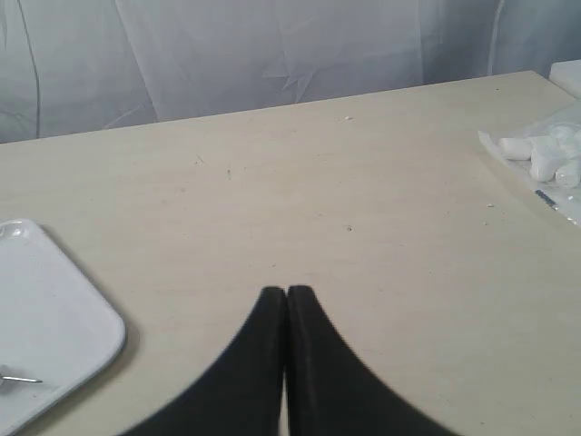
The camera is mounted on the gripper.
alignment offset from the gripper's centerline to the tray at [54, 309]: 190 mm left; 143 mm down
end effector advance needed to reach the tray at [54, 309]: 218 mm
